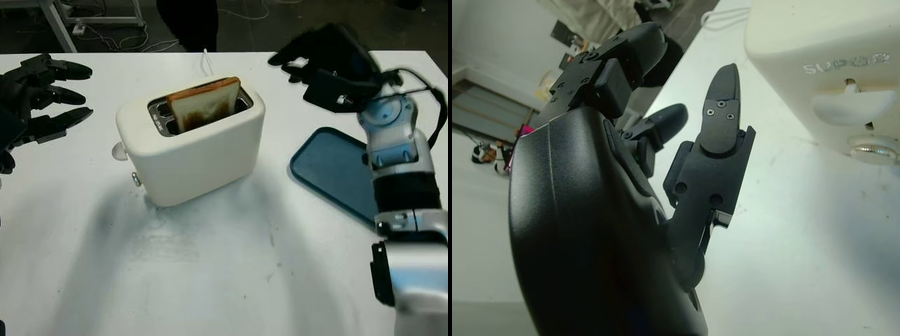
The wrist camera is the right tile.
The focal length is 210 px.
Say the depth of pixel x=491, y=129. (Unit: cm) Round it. 278
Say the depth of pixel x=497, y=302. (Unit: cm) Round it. 104
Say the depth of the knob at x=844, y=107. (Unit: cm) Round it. 11
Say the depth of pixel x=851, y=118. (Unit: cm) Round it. 10
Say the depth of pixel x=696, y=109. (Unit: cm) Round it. 39
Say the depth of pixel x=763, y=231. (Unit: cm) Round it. 23
